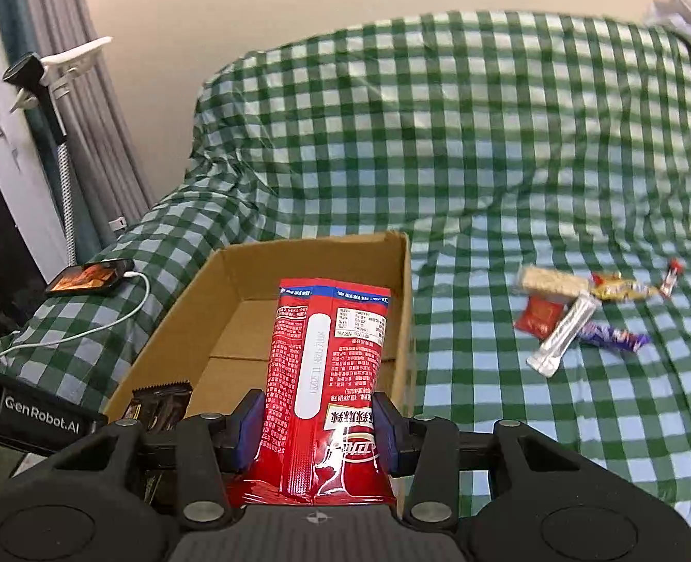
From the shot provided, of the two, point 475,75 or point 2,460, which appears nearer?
point 475,75

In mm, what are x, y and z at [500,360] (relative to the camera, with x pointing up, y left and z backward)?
(-96, -195, -453)

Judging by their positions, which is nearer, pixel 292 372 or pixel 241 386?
pixel 292 372

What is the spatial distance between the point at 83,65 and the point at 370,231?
75.8 cm

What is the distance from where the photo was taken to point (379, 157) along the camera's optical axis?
75.0 centimetres

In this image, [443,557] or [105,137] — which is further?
[105,137]

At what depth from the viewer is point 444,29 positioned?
63.1 centimetres

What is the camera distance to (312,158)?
2.561 feet

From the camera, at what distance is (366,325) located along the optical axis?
0.166 m

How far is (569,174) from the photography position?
65.5 centimetres

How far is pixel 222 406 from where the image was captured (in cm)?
43.0

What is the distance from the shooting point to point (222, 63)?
0.864 meters

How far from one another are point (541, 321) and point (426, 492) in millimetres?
496

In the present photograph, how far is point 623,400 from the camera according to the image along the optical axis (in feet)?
1.148

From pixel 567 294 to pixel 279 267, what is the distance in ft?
1.399

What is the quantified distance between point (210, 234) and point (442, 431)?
65.6cm

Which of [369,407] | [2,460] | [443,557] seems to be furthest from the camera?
[2,460]

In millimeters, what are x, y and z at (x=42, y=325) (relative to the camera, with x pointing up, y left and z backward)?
(-53, 411, -406)

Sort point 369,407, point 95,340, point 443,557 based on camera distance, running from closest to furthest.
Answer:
1. point 443,557
2. point 369,407
3. point 95,340

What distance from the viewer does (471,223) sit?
0.710m

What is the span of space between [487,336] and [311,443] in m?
0.422

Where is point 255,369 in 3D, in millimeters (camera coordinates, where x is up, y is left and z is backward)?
(-112, 114, -476)

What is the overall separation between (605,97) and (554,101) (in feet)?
0.410
